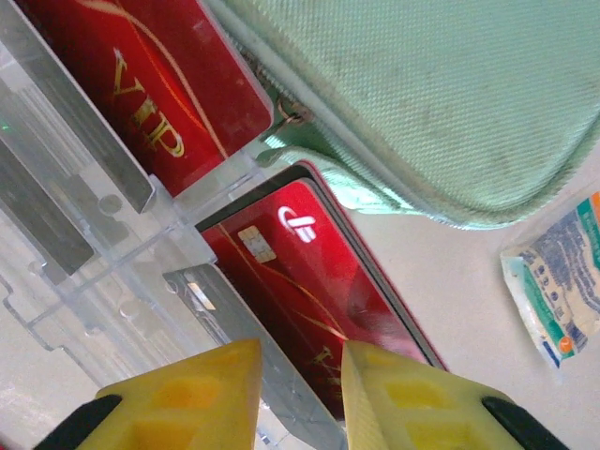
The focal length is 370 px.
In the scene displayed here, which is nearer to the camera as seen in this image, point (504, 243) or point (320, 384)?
point (320, 384)

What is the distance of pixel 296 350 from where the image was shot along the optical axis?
4.22 inches

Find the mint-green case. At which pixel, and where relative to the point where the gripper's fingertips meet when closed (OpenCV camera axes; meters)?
[422, 94], offset (0.037, -0.074, 0.019)

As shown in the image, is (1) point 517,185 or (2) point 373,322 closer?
(2) point 373,322

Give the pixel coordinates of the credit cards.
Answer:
[309,273]

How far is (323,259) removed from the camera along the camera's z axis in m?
0.09

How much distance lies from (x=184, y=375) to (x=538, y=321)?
23.9 cm

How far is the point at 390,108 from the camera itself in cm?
11.1

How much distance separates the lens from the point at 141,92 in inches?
3.57

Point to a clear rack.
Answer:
[122,273]

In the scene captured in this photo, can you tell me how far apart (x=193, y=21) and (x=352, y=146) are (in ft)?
0.18

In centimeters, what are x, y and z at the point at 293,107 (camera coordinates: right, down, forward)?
(-0.1, -3.5, 10.9)

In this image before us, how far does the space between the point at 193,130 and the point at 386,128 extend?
0.06m

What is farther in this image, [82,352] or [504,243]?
[504,243]

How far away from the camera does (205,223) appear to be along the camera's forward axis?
102mm

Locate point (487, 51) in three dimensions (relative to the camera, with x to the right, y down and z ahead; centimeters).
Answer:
(6.2, -5.7, 11.9)

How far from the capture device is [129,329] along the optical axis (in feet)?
0.58

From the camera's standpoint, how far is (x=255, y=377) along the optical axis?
0.08 m

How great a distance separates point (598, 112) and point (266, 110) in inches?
4.95

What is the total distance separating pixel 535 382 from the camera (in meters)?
0.25
